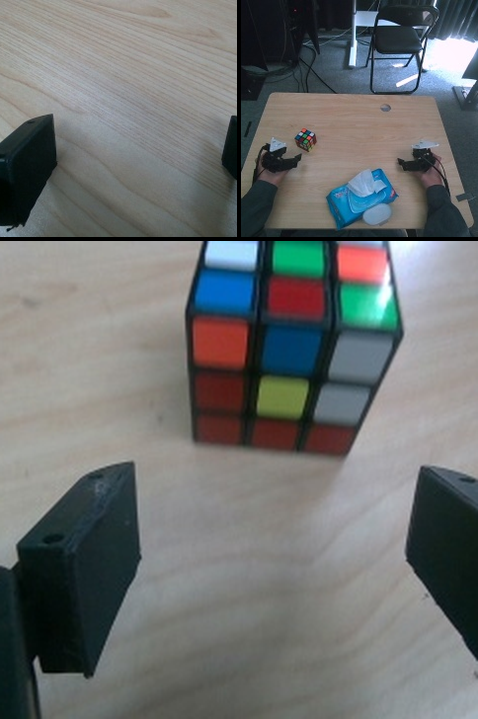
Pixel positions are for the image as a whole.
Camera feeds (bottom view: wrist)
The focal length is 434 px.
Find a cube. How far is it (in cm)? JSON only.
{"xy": [291, 339], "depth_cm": 11.3}
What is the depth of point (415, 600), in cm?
13.0
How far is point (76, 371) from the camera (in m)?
0.172
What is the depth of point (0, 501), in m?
0.141
